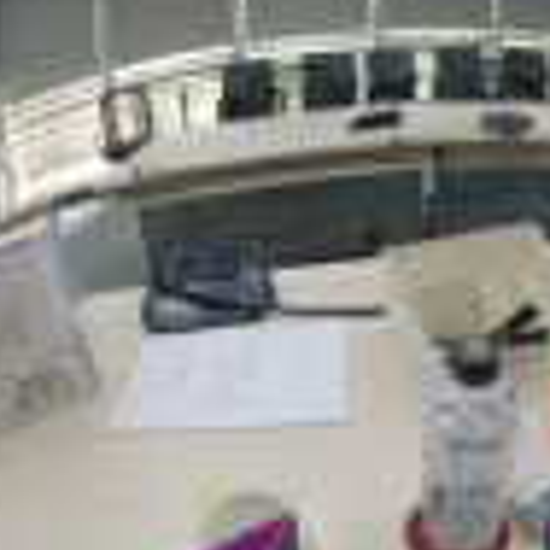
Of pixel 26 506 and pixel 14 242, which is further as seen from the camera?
pixel 14 242

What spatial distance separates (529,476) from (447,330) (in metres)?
0.241

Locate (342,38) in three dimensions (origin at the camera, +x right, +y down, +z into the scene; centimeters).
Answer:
(53.5, -240.9, 478.1)

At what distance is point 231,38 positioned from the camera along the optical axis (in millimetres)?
4676

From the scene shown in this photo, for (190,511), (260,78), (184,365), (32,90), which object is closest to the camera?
(190,511)

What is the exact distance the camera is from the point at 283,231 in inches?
86.46

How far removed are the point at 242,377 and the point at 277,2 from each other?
4.847 meters

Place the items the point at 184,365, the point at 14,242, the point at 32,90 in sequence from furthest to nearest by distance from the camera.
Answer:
1. the point at 32,90
2. the point at 184,365
3. the point at 14,242

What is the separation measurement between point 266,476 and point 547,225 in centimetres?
208.5

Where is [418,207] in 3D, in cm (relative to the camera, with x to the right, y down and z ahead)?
(63.3, -31.1, 223.2)

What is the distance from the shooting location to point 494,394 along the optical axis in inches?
11.24

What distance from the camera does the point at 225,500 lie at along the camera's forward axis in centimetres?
35.5

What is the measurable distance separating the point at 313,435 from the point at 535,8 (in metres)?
5.889

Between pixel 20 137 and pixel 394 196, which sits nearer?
pixel 394 196

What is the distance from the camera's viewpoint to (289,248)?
2107 mm

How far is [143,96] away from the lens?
15.694 feet

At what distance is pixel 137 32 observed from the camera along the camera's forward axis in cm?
453.6

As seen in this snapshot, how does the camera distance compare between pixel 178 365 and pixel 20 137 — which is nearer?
pixel 178 365

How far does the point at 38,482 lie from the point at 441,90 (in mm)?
4848

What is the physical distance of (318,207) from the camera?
7.242 feet

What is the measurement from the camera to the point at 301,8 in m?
4.624

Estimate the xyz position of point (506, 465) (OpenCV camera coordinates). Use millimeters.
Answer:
(148, 125, 294)

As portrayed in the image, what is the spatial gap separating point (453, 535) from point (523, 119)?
1837 millimetres
